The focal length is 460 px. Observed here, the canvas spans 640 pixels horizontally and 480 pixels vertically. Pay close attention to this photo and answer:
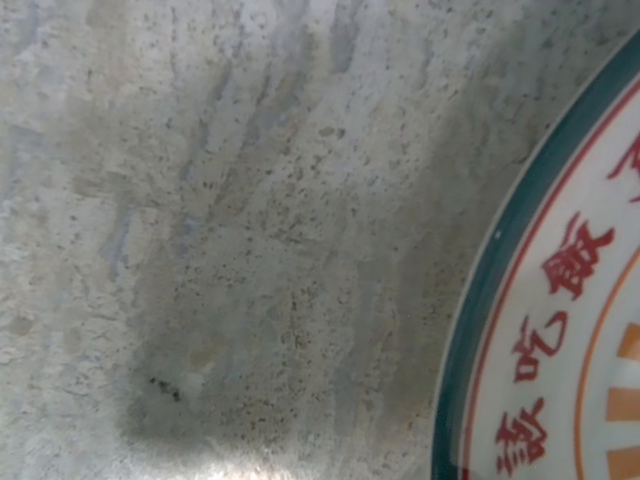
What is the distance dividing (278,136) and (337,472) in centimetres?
7.6

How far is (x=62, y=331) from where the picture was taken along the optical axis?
0.106m

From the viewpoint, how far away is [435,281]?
0.351 ft

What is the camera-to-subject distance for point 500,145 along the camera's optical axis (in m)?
0.105

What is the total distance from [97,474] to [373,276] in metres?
0.084

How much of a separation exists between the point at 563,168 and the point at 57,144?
10.9 centimetres

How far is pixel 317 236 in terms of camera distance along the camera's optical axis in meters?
0.106

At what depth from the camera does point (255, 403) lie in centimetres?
10.8

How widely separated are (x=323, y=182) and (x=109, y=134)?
1.98 inches

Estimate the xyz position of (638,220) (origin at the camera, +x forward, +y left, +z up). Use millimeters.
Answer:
(100, -64, 3)

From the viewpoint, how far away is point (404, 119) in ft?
0.342

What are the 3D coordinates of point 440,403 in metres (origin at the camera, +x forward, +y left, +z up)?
(0.092, -0.024, -0.031)

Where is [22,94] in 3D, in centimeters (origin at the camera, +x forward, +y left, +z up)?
(10.2, 6.9, 3.1)

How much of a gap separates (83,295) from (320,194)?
6.1 cm

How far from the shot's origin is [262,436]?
10.9 centimetres

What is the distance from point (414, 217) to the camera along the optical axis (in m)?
0.106

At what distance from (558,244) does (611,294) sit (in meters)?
0.017

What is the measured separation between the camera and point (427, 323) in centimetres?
10.7
